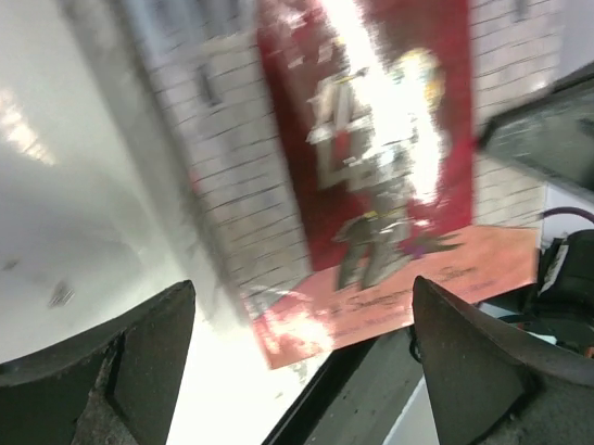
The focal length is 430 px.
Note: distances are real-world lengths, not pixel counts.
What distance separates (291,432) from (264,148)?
0.21m

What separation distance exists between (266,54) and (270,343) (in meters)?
0.12

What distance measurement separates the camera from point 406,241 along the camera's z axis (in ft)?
0.56

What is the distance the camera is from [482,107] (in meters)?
0.15

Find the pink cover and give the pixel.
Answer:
[377,139]

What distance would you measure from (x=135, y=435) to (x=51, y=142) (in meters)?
0.09

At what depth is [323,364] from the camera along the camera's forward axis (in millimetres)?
283

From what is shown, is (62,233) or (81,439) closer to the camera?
(81,439)

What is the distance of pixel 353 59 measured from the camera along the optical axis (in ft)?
0.44

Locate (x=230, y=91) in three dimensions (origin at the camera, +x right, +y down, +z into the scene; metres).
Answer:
(-0.020, -0.040, 0.133)

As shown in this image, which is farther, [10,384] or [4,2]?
[4,2]

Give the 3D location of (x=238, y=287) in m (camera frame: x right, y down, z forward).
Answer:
(-0.023, 0.025, 0.167)

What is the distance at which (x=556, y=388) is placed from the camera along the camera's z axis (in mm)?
61

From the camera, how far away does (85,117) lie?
0.13 meters

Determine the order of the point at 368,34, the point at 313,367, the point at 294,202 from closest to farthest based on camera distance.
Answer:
1. the point at 368,34
2. the point at 294,202
3. the point at 313,367

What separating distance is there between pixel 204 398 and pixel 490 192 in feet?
0.51

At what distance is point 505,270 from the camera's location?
0.19m

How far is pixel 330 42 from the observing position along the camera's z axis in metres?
0.13
